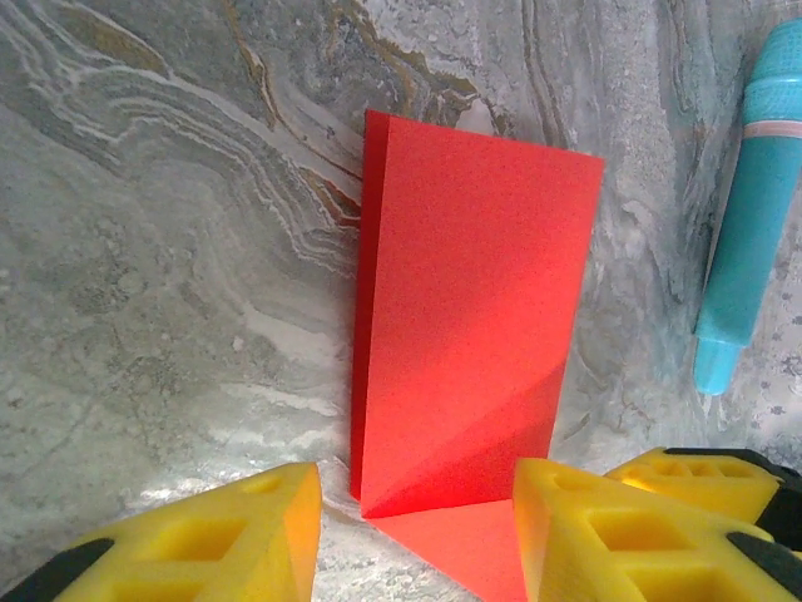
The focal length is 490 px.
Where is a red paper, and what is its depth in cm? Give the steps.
Position in the image: (478, 222)
Endpoints: (410, 548), (486, 137)
Size in pixels = √((486 - 410)² + (548 - 137)²) = 418 px
Real size ≈ 11.9 cm
Distance from the camera = focal length × real size / size in pixels = 490 × 11.9 / 418 = 13.9 cm
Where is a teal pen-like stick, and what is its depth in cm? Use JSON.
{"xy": [770, 159], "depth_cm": 29.8}
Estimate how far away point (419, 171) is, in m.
0.11
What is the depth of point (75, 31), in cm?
7.5
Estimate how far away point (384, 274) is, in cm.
11.6
